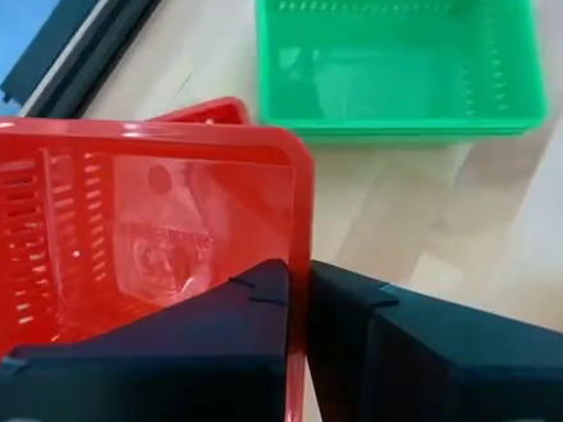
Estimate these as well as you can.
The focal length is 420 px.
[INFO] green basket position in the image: <399, 51>
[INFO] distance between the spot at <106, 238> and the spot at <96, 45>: 17.5 cm
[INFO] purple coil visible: false
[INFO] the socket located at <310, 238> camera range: not in the image
